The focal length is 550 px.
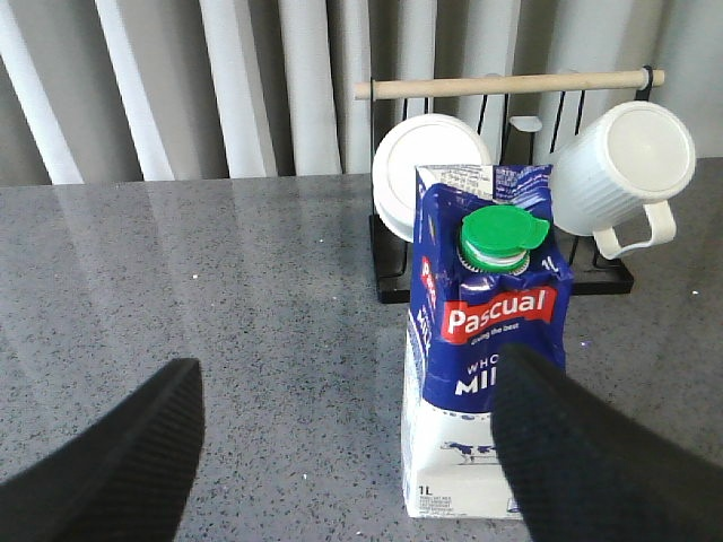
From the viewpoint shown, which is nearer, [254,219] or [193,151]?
[254,219]

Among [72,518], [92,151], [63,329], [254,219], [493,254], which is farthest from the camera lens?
[92,151]

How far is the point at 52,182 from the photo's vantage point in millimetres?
691

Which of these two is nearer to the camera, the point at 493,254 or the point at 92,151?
the point at 493,254

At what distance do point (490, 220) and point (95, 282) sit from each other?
41.8 centimetres

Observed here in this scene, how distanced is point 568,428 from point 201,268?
488 millimetres

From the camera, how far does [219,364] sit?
432mm

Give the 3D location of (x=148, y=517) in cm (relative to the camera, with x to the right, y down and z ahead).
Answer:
(-3.1, 4.0, 8.2)

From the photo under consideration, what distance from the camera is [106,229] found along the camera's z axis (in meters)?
0.594

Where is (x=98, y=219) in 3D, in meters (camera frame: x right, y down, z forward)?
(-0.289, -0.029, 0.611)

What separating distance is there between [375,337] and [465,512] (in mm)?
159

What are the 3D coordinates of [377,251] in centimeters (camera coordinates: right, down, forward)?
(1.5, 0.5, 53.7)

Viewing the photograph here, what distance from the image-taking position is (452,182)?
25.7 centimetres

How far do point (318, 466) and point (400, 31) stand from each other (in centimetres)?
44.0

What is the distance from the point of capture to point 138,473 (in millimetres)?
78

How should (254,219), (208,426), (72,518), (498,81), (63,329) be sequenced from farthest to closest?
(254,219) → (63,329) → (498,81) → (208,426) → (72,518)

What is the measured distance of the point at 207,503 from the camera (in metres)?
0.340

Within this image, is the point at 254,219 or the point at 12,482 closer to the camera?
the point at 12,482

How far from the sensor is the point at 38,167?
710 mm

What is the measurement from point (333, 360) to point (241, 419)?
0.268 ft

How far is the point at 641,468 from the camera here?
69 mm

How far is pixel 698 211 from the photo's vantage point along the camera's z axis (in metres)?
0.590
